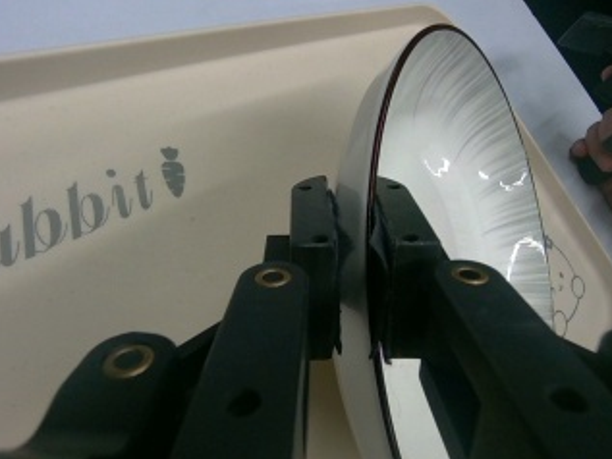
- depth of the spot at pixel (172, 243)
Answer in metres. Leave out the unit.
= 0.148
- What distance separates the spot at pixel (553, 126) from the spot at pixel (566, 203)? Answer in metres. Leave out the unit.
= 0.105
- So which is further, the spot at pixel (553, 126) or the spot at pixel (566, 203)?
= spot at pixel (553, 126)
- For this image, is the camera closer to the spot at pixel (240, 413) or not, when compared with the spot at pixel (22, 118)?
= Yep.
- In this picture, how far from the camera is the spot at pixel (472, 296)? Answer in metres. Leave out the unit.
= 0.070
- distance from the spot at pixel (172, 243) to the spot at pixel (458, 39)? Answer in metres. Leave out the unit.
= 0.126
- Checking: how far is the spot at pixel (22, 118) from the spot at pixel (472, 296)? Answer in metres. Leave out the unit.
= 0.145
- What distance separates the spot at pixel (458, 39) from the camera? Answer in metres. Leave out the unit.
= 0.150
